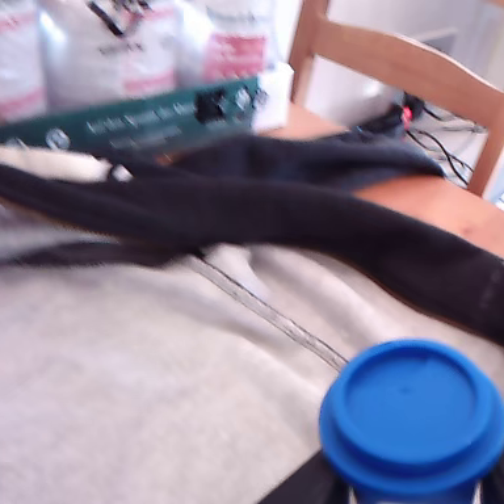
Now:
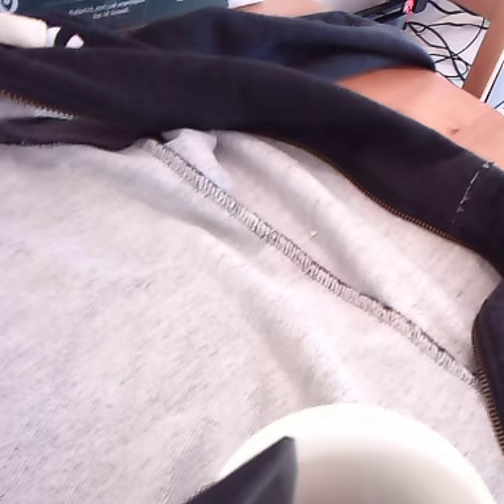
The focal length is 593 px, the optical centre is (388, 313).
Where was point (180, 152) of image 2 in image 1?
[219, 266]
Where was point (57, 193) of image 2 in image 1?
[104, 310]
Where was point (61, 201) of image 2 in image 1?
[108, 317]
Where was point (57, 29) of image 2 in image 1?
[108, 164]
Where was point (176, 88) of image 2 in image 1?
[215, 208]
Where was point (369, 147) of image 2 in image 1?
[392, 251]
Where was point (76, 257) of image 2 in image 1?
[124, 371]
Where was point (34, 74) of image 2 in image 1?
[88, 203]
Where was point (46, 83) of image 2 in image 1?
[98, 210]
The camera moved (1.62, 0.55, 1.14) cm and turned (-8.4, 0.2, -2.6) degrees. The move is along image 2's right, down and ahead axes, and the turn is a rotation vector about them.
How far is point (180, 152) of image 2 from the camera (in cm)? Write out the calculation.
Same point in image 1: (219, 266)
Lens distortion: small
With the camera's turn undone = (219, 266) rotated by (8.4, -0.2, 2.6) degrees = (217, 169)
Parallax in x = 217 - 180 = 37 px
Pixels from centre = 217 - 388 = -171 px
Depth = (focal length × move right - pixels from centre × move ahead) / parallax = (593 × 1.62 - (-171) × 1.14) / 37 = (960.66 - (-194.94)) / 37 = 1155.6 / 37 = 31.2 cm
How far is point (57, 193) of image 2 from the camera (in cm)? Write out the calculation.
Same point in image 1: (104, 310)
Lens distortion: small
With the camera's turn undone = (104, 310) rotated by (8.4, -0.2, 2.6) degrees = (100, 209)
Parallax in x = 100 - 57 = 43 px
Pixels from centre = 100 - 388 = -288 px
Depth = (focal length × move right - pixels from centre × move ahead) / parallax = (593 × 1.62 - (-288) × 1.14) / 43 = (960.66 - (-328.32)) / 43 = 1288.98 / 43 = 30.0 cm
